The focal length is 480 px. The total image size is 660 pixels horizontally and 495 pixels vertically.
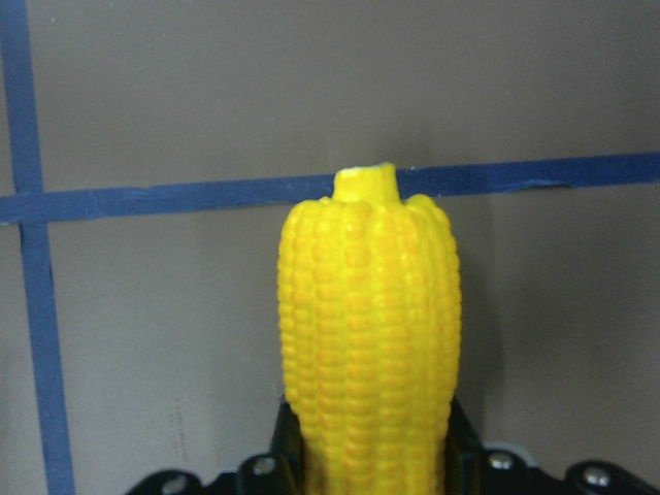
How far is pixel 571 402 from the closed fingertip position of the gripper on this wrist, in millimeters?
69

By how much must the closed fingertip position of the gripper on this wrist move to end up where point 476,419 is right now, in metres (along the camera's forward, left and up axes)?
(0.002, -0.037, 0.000)

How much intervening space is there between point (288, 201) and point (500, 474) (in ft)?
0.321

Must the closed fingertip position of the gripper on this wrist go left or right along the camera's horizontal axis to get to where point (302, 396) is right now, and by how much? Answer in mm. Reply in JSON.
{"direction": "left", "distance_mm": 20}

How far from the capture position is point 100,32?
6.04 inches

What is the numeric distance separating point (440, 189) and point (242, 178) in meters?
0.065

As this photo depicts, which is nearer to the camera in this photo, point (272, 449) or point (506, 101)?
point (272, 449)

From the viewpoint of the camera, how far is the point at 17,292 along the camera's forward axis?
161 millimetres

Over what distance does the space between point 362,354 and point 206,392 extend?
7.1cm

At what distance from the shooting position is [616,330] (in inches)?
6.23

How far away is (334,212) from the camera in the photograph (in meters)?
0.123

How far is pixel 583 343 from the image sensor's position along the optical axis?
0.159 meters

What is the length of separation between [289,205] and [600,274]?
0.343 feet

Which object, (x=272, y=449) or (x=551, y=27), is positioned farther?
(x=551, y=27)

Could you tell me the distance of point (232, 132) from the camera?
155 millimetres

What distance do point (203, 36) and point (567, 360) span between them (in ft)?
0.523

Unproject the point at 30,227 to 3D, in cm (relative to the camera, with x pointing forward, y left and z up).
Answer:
(15.9, 10.0, 0.7)

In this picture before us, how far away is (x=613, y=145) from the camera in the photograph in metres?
0.153

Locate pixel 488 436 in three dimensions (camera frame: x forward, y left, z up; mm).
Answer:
(163, -53, -64)

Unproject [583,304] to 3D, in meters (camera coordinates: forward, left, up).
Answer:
(0.158, -0.083, -0.018)

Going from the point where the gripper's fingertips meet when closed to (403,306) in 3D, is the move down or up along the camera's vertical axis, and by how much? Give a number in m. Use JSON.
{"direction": "up", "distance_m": 0.044}

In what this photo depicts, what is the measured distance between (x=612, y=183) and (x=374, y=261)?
3.60 inches

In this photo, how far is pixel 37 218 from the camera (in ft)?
0.521

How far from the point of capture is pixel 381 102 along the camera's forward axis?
15.3 centimetres

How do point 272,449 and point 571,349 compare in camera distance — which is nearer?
point 272,449
